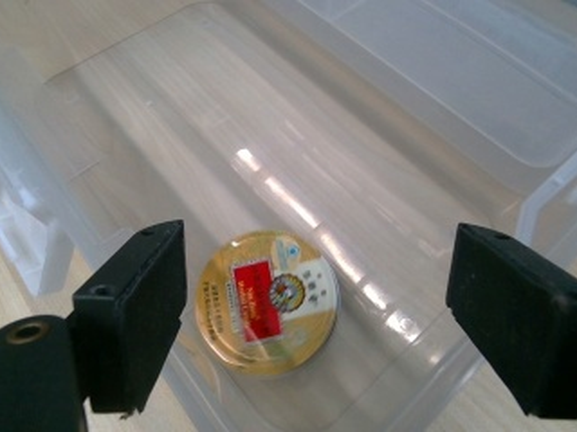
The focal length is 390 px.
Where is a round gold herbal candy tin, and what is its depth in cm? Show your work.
Position in the image: (267, 288)
Endpoints: (215, 353), (318, 250)
Span in pixels = sqrt((318 - 215)^2 + (353 - 250)^2) = 146 px
Real span ≈ 7.0 cm
Distance from the camera = focal length * real span / span in pixels = 390 * 7.0 / 146 = 18.7 cm
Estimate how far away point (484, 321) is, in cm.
8.6
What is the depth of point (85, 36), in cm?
31.3
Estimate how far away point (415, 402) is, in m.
0.19
